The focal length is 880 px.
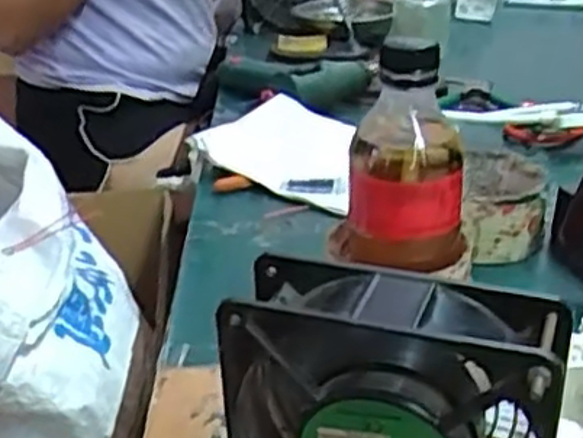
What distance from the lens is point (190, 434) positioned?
0.428m

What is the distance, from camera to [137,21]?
4.008 feet

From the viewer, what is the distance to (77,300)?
2.048ft

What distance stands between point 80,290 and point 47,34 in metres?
0.671

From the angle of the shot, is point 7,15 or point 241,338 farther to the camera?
point 7,15

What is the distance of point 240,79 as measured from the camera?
860 mm

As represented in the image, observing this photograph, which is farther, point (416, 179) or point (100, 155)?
point (100, 155)

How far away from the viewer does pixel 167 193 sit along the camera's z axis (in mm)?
845

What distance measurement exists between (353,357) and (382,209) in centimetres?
13.7

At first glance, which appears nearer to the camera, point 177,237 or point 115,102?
point 177,237

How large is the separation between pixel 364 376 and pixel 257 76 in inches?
21.97

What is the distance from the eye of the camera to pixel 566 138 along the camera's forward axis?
0.718 metres

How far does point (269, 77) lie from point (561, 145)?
0.269 meters

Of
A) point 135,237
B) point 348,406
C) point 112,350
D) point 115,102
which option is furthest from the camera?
point 115,102

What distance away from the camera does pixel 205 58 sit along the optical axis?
50.04 inches

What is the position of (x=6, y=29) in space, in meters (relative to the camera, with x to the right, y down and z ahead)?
(-0.389, -0.258, 1.245)

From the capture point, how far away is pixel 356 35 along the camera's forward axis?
3.235ft

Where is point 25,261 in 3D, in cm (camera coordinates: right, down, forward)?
(-17.3, 2.8, 58.7)

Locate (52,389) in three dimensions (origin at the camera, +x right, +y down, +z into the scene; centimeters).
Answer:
(-13.8, 9.9, 51.5)

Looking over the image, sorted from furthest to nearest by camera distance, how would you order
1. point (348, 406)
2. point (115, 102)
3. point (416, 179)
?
point (115, 102) > point (416, 179) > point (348, 406)

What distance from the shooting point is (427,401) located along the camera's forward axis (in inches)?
11.86

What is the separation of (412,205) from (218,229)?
20.1cm

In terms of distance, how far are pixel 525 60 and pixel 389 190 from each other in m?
0.750
